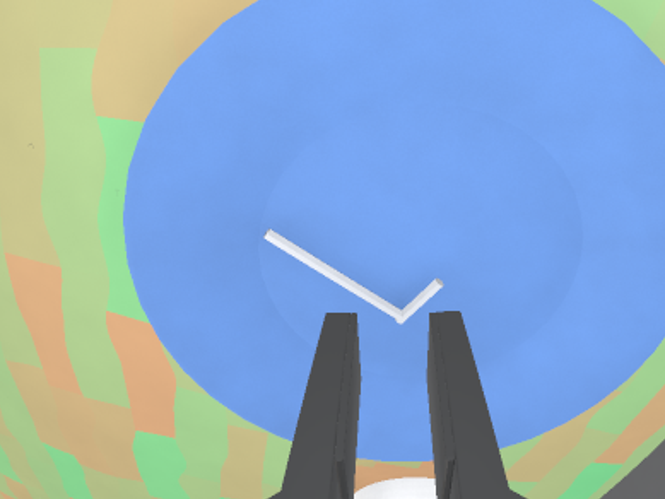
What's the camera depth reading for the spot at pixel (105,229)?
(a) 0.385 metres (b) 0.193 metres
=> b
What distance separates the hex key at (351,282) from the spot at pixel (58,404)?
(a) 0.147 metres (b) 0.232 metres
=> b
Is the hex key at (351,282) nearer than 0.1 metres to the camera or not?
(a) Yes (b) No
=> b
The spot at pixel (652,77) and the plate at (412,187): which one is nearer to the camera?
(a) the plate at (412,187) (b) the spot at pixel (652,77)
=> b
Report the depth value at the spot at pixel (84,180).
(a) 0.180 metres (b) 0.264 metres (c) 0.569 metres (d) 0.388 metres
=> a
